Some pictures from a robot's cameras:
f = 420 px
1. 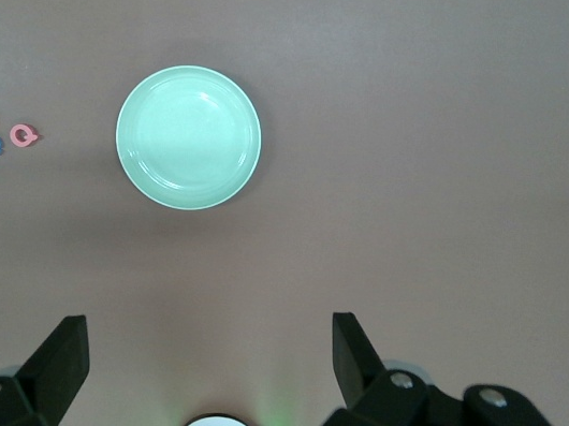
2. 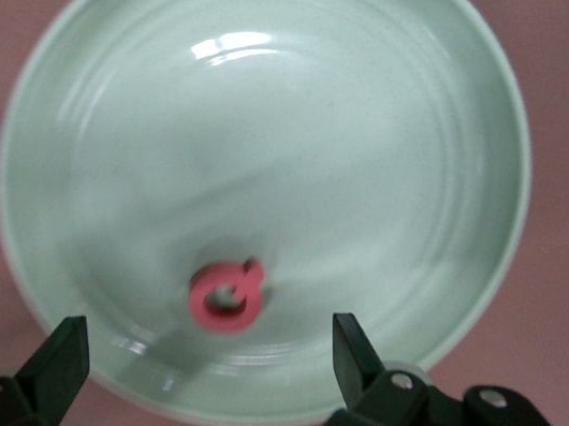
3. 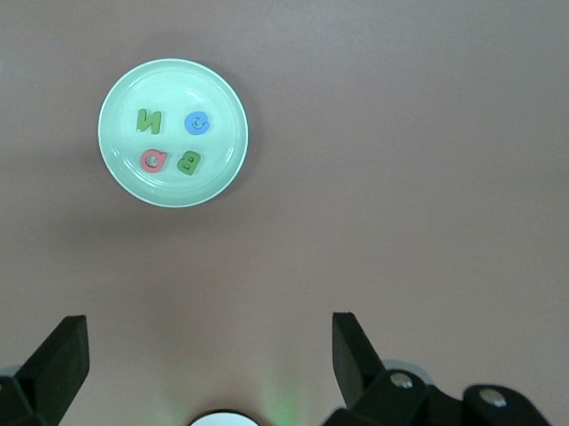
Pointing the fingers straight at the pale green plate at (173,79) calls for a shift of 71 millimetres left and 134 millimetres up.
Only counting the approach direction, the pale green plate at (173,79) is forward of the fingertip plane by 408 millimetres.
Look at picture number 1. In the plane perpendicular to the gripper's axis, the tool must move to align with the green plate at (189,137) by 53 millimetres left and 56 millimetres up.
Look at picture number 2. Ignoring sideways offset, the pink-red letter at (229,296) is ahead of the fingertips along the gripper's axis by 21 millimetres.
